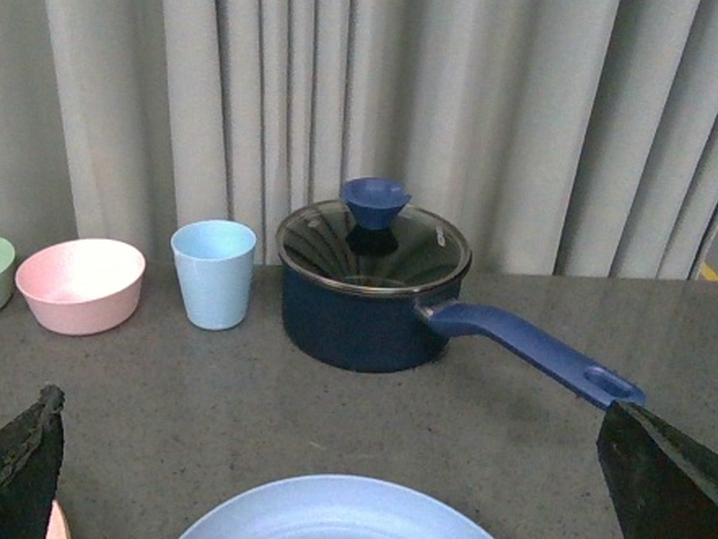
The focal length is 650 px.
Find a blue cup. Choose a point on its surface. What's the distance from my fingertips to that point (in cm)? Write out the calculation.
Where the fingertips would meet: pixel (323, 419), depth ≈ 10.0 cm
Blue cup: pixel (209, 290), depth ≈ 58.6 cm
Forward = object depth - fingertip depth = 58.6 - 10.0 = 48.6 cm
Right of the fingertips ≈ -6.5 cm
Down from the fingertips ≈ -0.7 cm
Total distance = √(forward² + right² + down²) = √(48.6² + (-6.5)² + (-0.7)²) = 49.0 cm
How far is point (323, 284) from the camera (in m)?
0.52
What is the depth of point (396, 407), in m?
0.52
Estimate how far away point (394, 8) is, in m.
0.59
